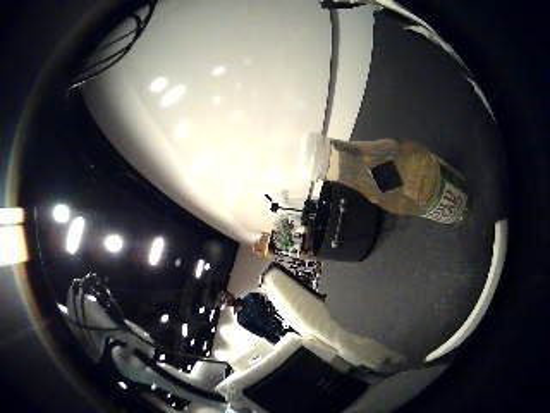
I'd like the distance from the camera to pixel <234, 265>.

609 cm

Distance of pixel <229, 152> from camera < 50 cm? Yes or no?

no

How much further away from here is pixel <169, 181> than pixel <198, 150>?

83 cm

